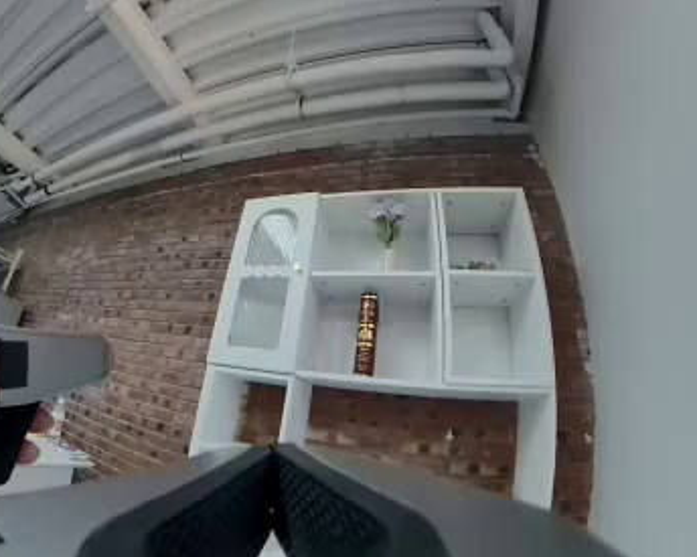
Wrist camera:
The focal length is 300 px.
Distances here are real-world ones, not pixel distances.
### How far is pixel 17,122 to pixel 223,351?
They're about 3.10 meters apart.

### Estimate the extra distance from the camera to pixel 369,37 compared with pixel 266,456.
I'd say 1.34 meters.

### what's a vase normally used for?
It holds cut or artificial flowers for display.

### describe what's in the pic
A wrist or gripper camera view of a white shelf unit against a brick wall, holding a small vase of flowers and a dark red and gold book-like object, with white pipes along the ceiling above.

### Is pixel 270,59 nearer to the point the photo was taken from than the book at 367,333? Write 1 for yes and 0 for no.
0

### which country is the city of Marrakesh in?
Morocco

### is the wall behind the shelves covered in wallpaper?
No, it's bare brick.

### Can you measure the book at 367,333 to pixel 270,59?
I get 1.62 meters.

